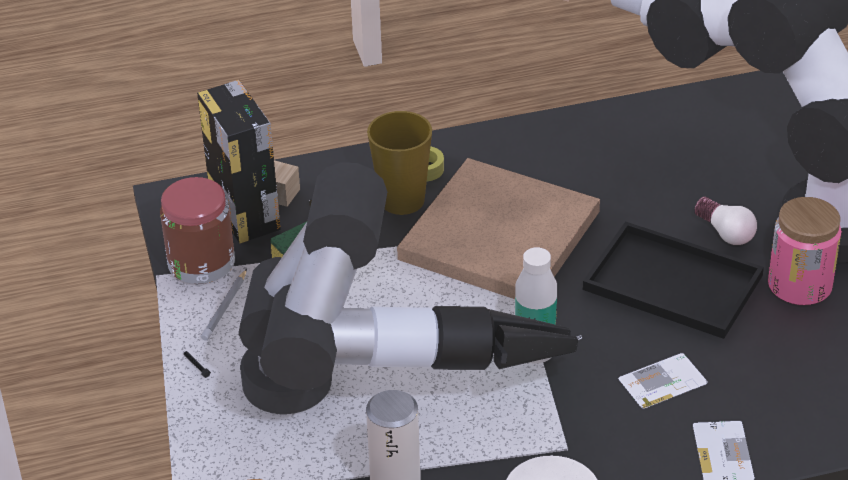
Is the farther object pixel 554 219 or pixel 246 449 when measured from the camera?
pixel 554 219

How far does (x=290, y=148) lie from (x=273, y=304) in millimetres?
1858

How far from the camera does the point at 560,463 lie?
6.830 ft

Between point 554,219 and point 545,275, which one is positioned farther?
point 554,219

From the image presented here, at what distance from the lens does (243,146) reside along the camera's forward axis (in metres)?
2.275

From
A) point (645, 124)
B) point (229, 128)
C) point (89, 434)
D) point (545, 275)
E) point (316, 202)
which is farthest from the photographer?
point (89, 434)

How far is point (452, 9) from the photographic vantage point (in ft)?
13.828

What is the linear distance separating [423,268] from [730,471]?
1.519 ft

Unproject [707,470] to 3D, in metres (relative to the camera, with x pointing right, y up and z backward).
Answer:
(0.303, -0.246, -2.074)

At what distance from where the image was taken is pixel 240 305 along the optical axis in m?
2.280

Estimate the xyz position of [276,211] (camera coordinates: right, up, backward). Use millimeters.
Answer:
(-180, 35, -2361)

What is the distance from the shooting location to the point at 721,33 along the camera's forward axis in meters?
2.317

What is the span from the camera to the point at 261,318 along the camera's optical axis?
2.058 meters

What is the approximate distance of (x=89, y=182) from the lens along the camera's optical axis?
12.468 ft

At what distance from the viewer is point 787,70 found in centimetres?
223.2

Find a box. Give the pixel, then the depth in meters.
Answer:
[240, 158], 2.284 meters

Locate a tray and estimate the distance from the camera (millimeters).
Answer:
[673,279], 2296 millimeters

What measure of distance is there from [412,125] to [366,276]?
0.204 meters

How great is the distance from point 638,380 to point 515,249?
0.238m
